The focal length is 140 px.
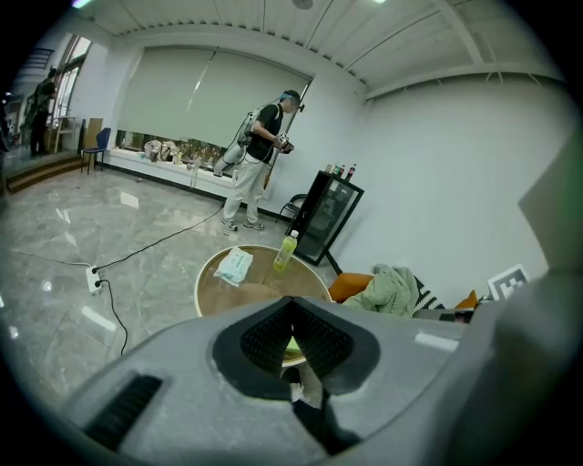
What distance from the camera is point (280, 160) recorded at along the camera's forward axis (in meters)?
2.100

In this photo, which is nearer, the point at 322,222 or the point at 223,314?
the point at 223,314

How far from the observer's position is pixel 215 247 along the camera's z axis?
4.070ft

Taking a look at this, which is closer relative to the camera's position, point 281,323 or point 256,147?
point 281,323

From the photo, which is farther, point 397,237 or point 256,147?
point 256,147

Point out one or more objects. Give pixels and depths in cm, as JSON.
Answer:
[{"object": "person", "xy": [258, 163], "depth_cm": 135.7}]

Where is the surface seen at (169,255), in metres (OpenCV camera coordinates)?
(-0.993, 0.210, 0.893)

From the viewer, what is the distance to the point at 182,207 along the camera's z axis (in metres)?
1.528

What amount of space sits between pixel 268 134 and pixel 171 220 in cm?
137.6

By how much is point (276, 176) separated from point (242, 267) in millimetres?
1969

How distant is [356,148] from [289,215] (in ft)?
5.392

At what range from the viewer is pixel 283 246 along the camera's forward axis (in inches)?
24.54

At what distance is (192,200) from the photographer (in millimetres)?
1776

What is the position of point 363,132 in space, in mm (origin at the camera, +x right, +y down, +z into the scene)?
(1220, -1653, 1889)

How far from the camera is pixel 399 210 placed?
1.138 meters

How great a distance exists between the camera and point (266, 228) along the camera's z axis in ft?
6.606

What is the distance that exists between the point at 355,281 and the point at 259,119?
158.8 cm

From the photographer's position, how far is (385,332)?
0.161 feet
